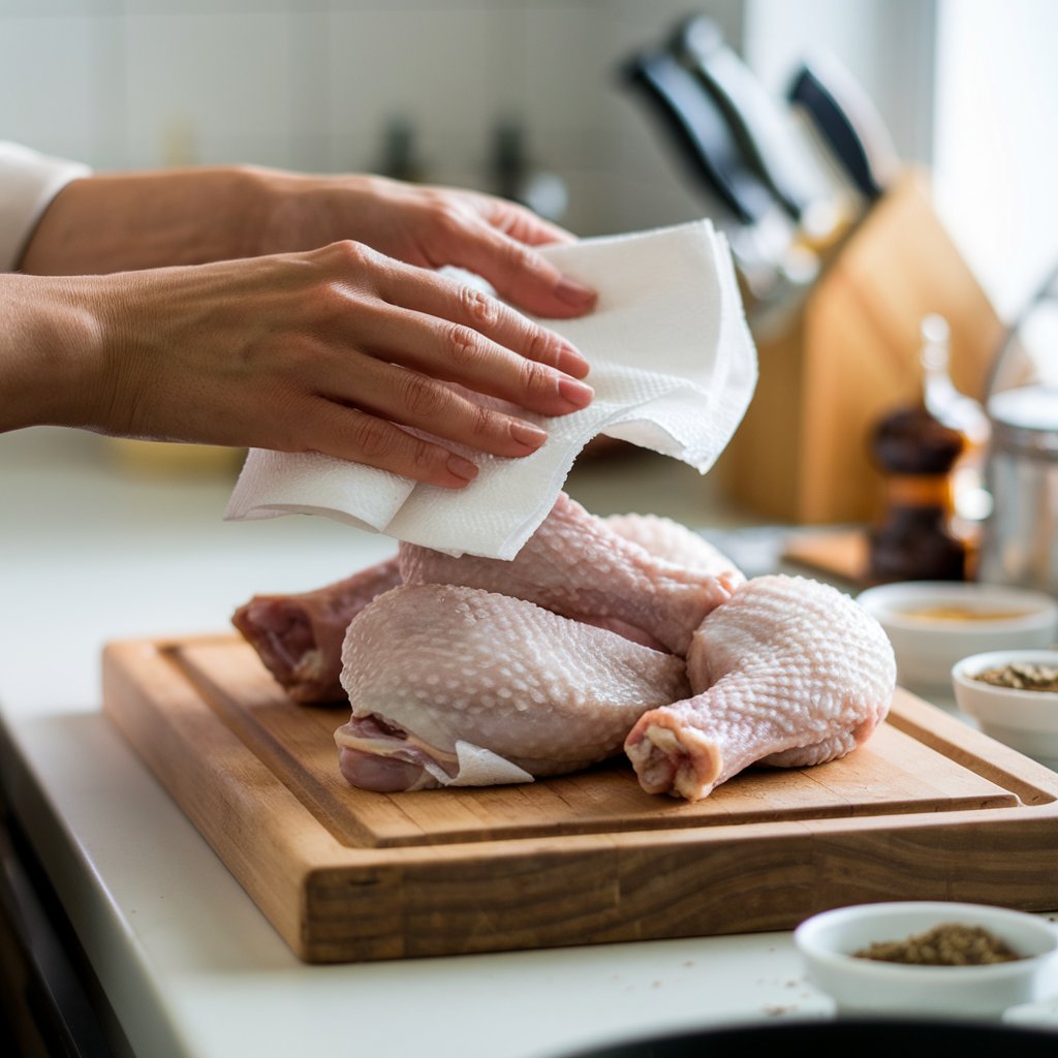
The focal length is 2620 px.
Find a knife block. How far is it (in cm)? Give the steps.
Position in the image: (852, 364)
Endpoints: (760, 514), (938, 221)
Size in the image = sqrt((938 - 760)**2 + (514 - 221)**2) = 343 px
Real size ~ 20.5 cm
Depth = focal length * real size / size in the image = 2620 * 20.5 / 343 = 156.6 cm
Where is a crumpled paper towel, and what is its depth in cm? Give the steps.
Position in the image: (634, 385)
Endpoints: (224, 517), (741, 305)
Size in the image = sqrt((741 - 224)**2 + (517 - 305)**2) = 559 px
Real size ~ 20.7 cm
Depth = focal length * real size / size in the image = 2620 * 20.7 / 559 = 97.0 cm
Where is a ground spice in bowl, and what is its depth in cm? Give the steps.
Position in the image: (943, 948)
Endpoints: (854, 953), (1022, 957)
Size in the image = sqrt((1022 - 854)**2 + (957 - 953)**2) = 168 px
Real size ~ 5.1 cm
Depth = focal length * real size / size in the image = 2620 * 5.1 / 168 = 79.5 cm
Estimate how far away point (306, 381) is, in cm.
93.6
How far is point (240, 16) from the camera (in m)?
1.949
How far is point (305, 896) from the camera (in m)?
0.849
